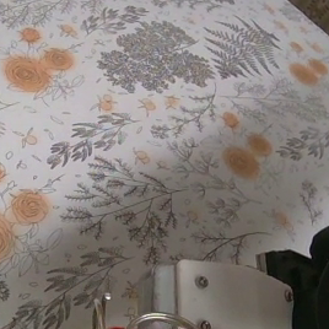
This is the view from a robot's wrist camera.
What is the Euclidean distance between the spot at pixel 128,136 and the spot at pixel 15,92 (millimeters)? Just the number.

108

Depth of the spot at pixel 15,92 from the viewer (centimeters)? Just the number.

40.8

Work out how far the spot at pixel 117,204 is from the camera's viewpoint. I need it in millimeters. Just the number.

383

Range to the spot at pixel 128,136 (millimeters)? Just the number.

435

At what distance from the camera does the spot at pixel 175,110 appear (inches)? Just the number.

19.2

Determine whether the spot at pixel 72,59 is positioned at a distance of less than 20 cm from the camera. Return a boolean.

false

